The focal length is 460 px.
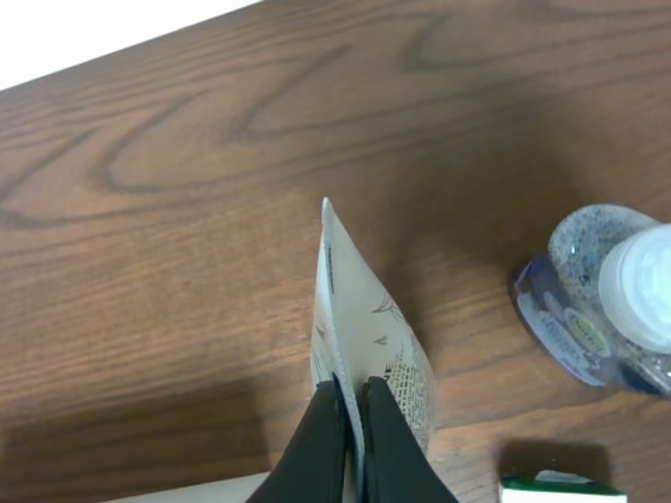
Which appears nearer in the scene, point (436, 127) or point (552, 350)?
point (552, 350)

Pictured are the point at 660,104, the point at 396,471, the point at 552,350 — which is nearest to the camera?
the point at 396,471

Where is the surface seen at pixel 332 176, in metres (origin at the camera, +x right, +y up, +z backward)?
(-0.002, 0.050, -0.304)

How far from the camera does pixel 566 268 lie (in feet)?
0.56

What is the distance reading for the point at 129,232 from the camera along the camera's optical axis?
320 mm

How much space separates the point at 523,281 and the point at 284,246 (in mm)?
147

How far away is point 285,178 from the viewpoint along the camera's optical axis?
309mm

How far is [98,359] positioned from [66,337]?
0.03m

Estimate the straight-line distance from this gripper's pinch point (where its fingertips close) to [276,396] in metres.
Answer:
0.19

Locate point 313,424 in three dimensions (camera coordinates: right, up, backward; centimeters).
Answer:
(-0.4, -2.9, -7.7)

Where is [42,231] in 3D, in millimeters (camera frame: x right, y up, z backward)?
(-211, 15, -333)

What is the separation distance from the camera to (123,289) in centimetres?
31.0

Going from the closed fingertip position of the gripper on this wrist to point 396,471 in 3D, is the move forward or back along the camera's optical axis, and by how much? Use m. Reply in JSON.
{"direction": "back", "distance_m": 0.033}

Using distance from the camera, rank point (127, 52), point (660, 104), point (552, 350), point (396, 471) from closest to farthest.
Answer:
point (396, 471)
point (552, 350)
point (660, 104)
point (127, 52)

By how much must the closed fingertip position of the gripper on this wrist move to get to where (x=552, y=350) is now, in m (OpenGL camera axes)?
(0.109, -0.017, -0.135)

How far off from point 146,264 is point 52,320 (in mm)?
74

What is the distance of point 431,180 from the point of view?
0.954 ft

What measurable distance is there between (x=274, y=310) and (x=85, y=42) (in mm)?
254

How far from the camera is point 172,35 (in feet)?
1.17

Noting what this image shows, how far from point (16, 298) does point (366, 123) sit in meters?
0.27

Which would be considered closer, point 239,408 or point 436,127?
point 239,408

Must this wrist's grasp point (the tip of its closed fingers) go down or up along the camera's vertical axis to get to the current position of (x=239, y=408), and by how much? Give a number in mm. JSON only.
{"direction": "down", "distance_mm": 61}

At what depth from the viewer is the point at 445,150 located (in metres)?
0.29

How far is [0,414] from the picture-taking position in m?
0.30

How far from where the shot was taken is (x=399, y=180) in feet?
0.97

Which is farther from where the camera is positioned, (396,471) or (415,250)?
(415,250)

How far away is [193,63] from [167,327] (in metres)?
0.20
